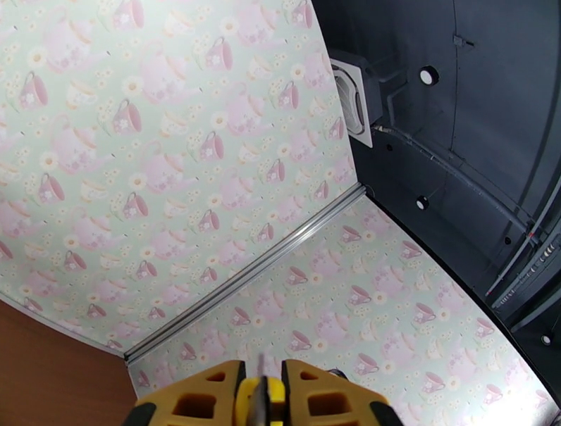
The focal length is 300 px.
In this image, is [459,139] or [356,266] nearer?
[356,266]

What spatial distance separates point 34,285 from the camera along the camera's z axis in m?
0.483

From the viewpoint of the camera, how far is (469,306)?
0.646 metres

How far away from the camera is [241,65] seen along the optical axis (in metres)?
0.520

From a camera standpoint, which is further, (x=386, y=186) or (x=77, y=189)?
(x=386, y=186)

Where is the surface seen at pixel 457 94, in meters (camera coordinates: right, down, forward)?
(1.744, -1.162, 2.318)

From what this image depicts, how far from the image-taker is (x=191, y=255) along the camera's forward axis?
732 mm

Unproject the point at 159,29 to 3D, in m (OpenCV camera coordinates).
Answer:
(-0.196, -0.308, 0.390)

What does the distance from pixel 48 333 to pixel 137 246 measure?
13.36 inches

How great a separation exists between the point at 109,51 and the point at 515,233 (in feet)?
11.653

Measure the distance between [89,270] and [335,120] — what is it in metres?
0.713

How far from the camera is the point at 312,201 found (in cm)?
89.0

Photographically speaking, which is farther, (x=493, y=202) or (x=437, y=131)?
(x=437, y=131)

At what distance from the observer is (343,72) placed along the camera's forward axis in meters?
2.541

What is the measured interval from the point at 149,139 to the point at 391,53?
301.6cm

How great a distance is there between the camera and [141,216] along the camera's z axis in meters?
0.584

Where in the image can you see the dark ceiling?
(463, 105)

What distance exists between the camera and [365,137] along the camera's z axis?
287.8cm
